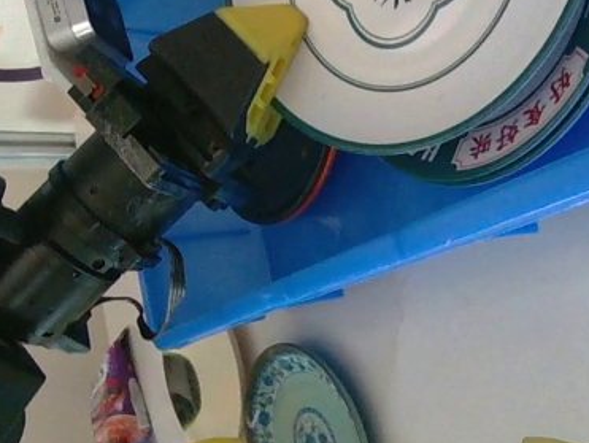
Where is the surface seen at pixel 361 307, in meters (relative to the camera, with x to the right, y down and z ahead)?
(0.042, 0.054, 0.390)

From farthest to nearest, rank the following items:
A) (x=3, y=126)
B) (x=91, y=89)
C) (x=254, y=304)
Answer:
(x=3, y=126)
(x=254, y=304)
(x=91, y=89)

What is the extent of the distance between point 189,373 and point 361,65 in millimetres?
411

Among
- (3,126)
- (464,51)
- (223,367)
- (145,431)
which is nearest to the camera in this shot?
(464,51)

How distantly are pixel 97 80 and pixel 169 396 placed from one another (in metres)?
0.403

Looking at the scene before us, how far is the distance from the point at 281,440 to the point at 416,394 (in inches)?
6.26

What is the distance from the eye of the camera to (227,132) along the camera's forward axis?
282 millimetres

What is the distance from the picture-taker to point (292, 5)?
0.293 metres

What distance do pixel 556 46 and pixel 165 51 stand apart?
165 mm

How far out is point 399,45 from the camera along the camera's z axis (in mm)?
256

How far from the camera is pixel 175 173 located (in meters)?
0.281

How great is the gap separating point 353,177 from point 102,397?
0.488 m

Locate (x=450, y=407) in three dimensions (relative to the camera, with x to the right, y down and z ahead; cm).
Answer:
(8.5, 10.2, 33.0)

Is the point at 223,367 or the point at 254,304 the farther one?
the point at 223,367

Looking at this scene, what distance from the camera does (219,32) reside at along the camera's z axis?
284 mm

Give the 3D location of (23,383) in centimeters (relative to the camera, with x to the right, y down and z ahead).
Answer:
(-11.9, 7.2, 28.8)

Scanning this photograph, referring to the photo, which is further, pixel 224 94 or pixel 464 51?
pixel 224 94

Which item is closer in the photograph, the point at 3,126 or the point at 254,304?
the point at 254,304

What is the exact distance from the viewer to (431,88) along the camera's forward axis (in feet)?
0.807

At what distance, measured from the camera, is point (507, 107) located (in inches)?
9.00

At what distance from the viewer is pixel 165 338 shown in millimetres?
398

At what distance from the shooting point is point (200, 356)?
0.581 m

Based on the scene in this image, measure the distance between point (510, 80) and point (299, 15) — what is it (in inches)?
4.29
